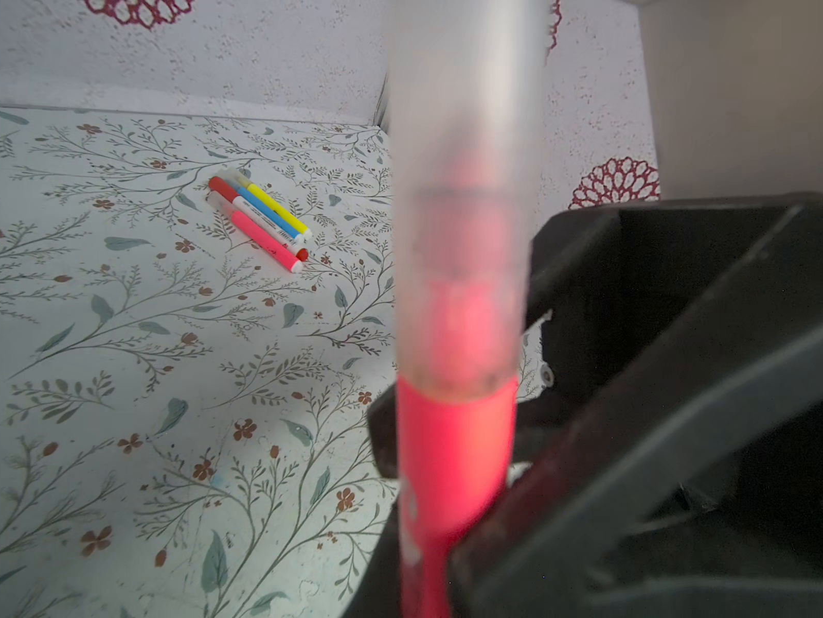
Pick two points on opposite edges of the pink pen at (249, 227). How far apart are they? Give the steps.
Physical size ≈ 14.8 cm
Endpoints: (208, 194), (301, 270)
Size in pixels = √((301 − 208)² + (270 − 194)²) = 120 px
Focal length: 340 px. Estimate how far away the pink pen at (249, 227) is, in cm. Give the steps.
Distance = focal length × physical size / size in pixels = 340 × 14.8 / 120 = 41.9 cm
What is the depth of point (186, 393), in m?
0.276
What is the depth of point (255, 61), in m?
0.555
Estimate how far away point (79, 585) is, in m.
0.192
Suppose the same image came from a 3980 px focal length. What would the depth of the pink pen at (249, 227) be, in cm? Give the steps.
Distance = focal length × physical size / size in pixels = 3980 × 14.8 / 120 = 490.9 cm
